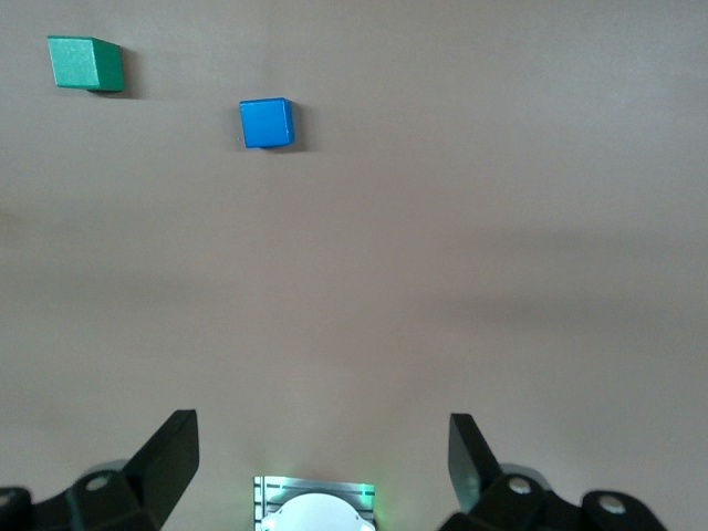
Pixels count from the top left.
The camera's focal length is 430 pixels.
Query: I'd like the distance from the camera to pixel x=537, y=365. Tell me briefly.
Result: Pixel x=537, y=365 sits 60.6 centimeters from the camera.
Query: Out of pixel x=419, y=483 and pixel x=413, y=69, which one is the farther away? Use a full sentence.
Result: Of the two, pixel x=419, y=483 and pixel x=413, y=69, the farther is pixel x=419, y=483.
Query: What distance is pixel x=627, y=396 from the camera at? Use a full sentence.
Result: The distance from the camera to pixel x=627, y=396 comes out to 61.9 centimeters.
